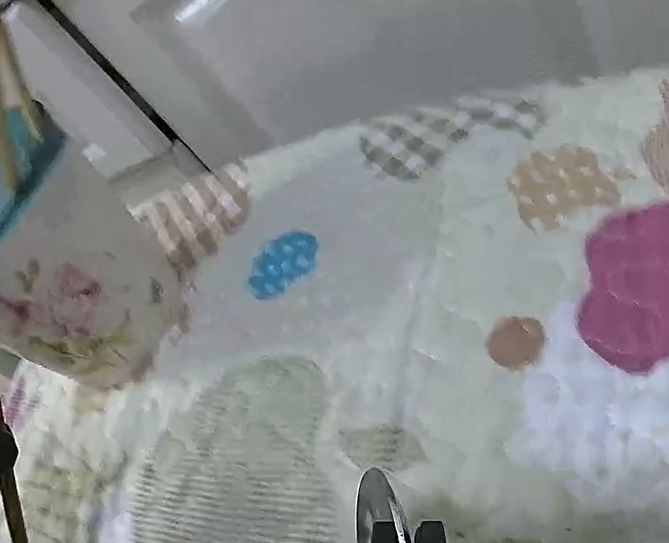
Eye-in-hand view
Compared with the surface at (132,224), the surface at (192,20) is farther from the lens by 10.3 cm.
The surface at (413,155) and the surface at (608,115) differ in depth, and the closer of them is the surface at (608,115).
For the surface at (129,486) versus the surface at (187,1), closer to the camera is the surface at (129,486).
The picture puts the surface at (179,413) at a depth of 25.1 cm.
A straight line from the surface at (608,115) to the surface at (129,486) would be 28.7 cm long.
